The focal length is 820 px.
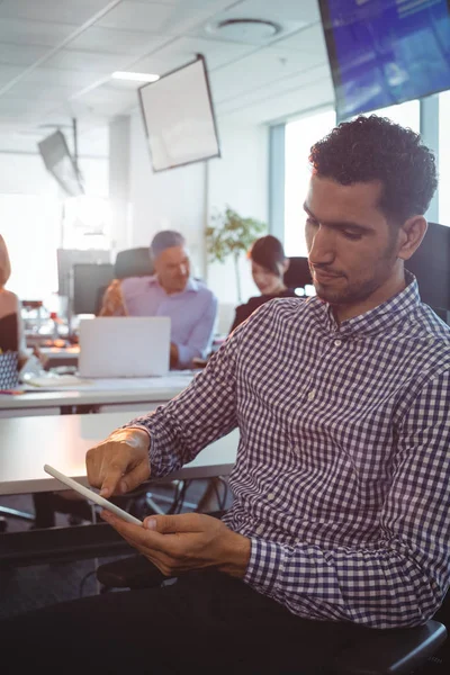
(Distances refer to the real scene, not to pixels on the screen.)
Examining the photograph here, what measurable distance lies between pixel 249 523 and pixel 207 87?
559cm

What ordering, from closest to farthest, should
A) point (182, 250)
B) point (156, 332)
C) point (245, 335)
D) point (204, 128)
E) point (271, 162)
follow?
point (245, 335) → point (156, 332) → point (182, 250) → point (204, 128) → point (271, 162)

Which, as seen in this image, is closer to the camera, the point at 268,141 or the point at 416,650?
the point at 416,650

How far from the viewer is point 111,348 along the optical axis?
10.4 ft

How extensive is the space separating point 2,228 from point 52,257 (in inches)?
176

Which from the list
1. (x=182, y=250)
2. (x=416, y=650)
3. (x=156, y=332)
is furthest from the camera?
(x=182, y=250)

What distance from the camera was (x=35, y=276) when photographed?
3588 millimetres

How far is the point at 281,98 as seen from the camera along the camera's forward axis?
8734mm

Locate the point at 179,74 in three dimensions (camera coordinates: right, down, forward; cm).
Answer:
(-38, -220, 688)

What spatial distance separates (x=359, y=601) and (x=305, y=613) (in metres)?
0.12

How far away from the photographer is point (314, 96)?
855cm

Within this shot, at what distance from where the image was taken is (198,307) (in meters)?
4.37

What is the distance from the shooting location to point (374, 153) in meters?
1.30

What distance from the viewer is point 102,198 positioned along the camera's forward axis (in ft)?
37.1

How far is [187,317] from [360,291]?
3000mm

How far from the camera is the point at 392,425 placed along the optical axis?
127 centimetres

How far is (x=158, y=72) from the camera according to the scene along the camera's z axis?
7957 mm

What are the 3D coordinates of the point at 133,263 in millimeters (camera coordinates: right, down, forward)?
(-616, -495, 5535)

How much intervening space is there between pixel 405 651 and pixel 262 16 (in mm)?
5729

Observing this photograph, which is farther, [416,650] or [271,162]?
[271,162]

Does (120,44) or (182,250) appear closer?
(182,250)

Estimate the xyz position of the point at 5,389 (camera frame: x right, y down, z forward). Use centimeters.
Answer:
(-73, 17, 273)

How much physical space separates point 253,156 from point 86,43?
3.61 metres
